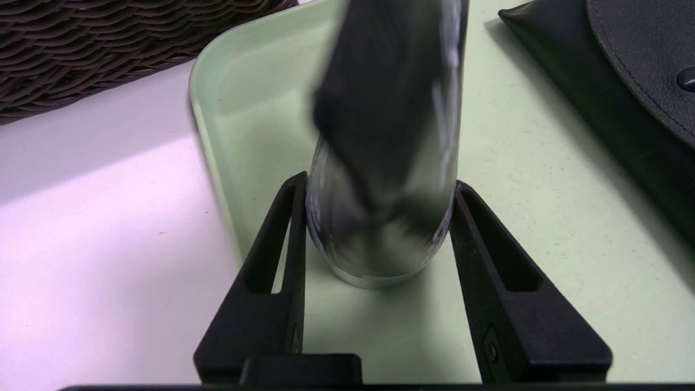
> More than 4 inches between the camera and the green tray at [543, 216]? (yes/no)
yes
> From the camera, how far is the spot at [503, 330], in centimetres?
8.3 centimetres
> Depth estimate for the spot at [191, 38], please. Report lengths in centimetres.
17.7 centimetres
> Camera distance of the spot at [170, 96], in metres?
0.183 metres
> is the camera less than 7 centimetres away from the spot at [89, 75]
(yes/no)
no
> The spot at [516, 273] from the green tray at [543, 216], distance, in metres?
0.057 metres
